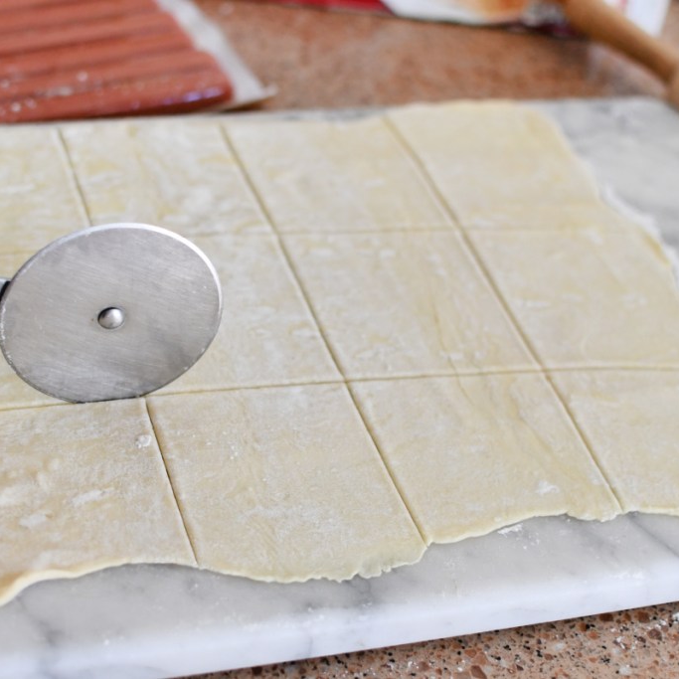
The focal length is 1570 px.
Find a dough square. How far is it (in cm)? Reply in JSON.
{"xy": [281, 483], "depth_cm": 51.6}
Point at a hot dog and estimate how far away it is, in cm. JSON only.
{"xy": [96, 101], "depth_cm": 68.4}
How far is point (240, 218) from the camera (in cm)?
61.7
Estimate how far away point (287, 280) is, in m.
0.59
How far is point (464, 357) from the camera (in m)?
0.57
